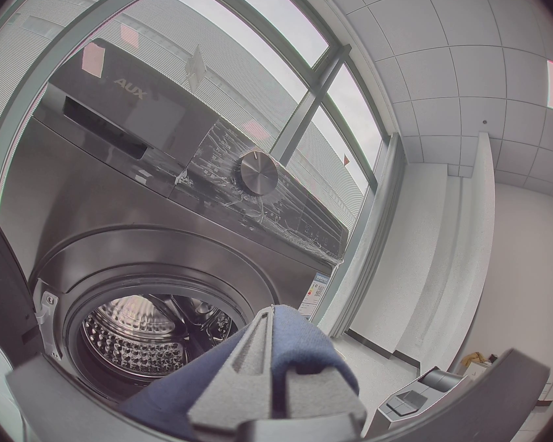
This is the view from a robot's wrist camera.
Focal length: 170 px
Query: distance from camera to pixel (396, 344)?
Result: Pixel (396, 344) sits about 5.1 ft away.
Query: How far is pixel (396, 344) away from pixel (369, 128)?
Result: I'd say 8.9 ft.
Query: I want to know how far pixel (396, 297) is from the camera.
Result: Around 5.9 ft.
